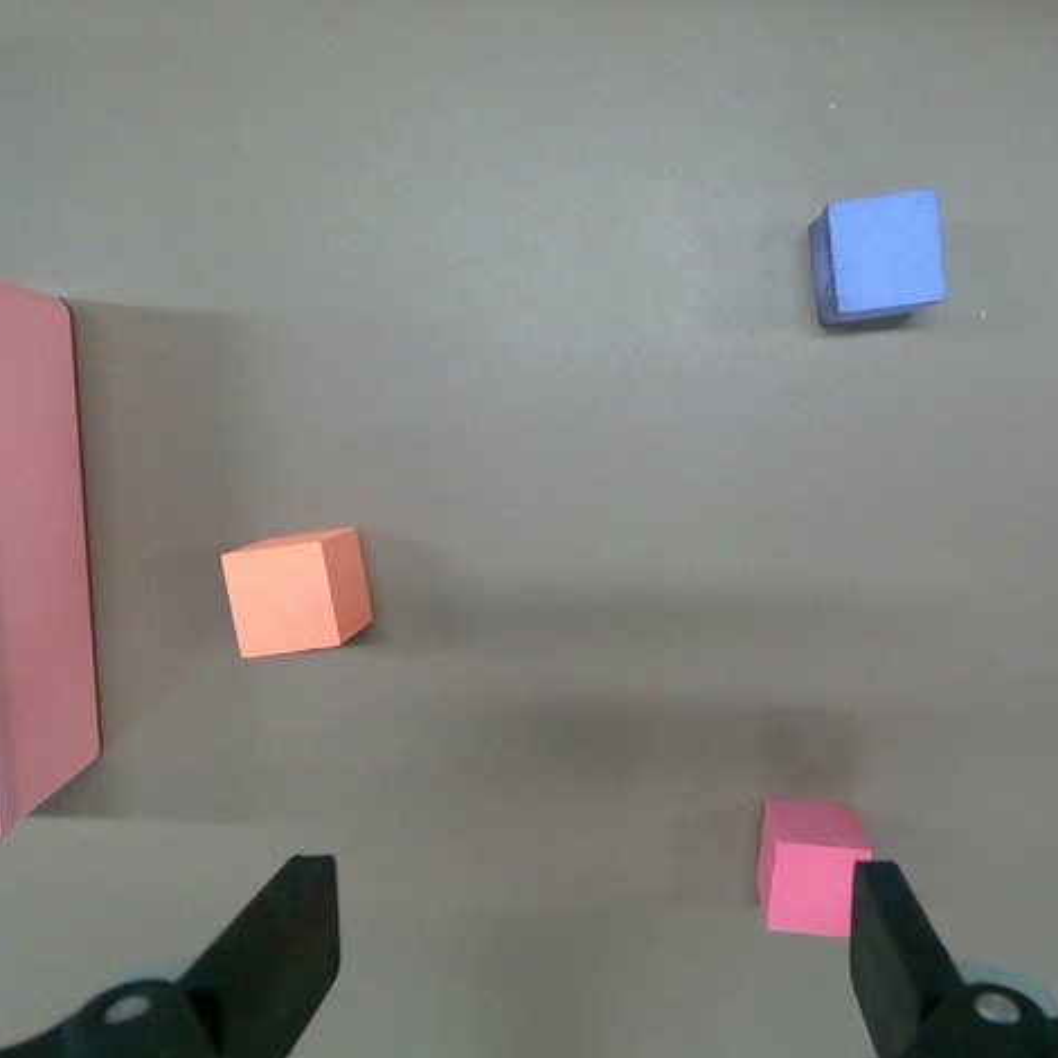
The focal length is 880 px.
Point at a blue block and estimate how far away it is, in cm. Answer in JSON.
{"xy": [879, 269], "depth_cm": 47.1}
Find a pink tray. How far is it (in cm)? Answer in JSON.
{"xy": [12, 730], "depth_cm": 48.7}
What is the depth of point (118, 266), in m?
0.531
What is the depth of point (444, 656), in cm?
56.8
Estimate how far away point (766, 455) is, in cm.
54.4
